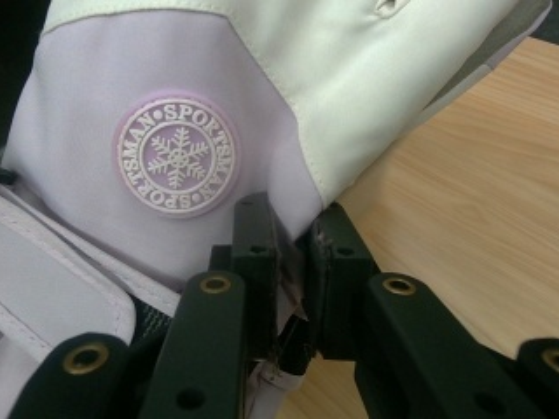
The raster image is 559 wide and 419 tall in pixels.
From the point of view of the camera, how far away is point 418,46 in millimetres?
85

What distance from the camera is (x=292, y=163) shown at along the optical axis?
0.308 feet

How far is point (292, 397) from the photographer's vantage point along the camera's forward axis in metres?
0.224

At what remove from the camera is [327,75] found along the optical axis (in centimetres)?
9.0

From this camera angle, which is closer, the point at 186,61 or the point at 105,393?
the point at 105,393

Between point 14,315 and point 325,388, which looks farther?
point 325,388

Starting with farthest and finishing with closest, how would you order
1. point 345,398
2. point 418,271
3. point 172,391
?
point 418,271, point 345,398, point 172,391

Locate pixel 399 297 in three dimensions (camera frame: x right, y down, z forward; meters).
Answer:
(0.021, 0.015, 0.068)

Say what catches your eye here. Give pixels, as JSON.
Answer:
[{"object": "snowflake badge", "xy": [175, 157]}]

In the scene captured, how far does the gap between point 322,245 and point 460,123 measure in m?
0.278

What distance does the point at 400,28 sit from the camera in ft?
0.281

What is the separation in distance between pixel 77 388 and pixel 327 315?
49 mm

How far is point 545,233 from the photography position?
259mm

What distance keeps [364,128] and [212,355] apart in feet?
0.203

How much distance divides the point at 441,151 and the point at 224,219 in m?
0.256

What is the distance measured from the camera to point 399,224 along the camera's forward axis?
27.5 centimetres

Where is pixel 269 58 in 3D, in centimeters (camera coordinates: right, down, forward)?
(-0.2, -3.5, 8.8)

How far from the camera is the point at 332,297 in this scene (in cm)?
7.9
